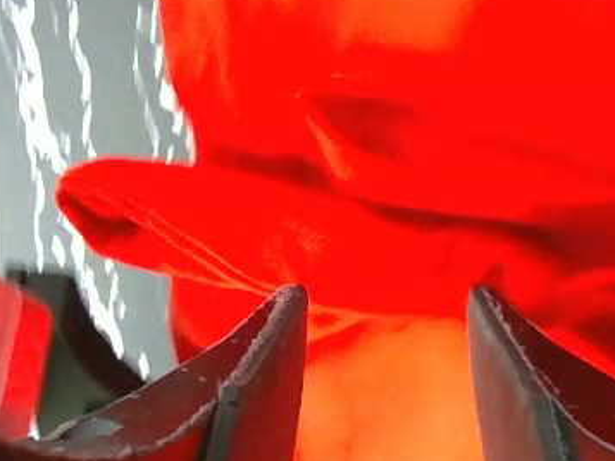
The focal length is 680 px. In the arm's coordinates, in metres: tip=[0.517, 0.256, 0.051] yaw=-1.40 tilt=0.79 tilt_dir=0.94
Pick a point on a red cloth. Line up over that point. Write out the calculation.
Red cloth: pixel (586, 54)
Where the gripper would land: (412, 285)
Error right in the image: about 0.034 m
Error up in the image: about 0.054 m
Image right, in the arm's axes = (cos(yaw), sin(yaw)) = (cos(-1.40), sin(-1.40)) = (0.170, -0.985)
Image up, in the arm's axes = (-sin(yaw), cos(yaw)) = (0.985, 0.170)
Move = error right * image right + error up * image up = 0.034 * (0.170, -0.985) + 0.054 * (0.985, 0.170) = (0.059, -0.024) m
Goal = tip + move = (0.517, 0.256) + (0.059, -0.024) = (0.576, 0.232) m
Distance to move = sqrt(0.059^2 + (-0.024)^2) = 0.064 m
Lined up already (within 0.02 m)? 0.064 >= 0.02, so no
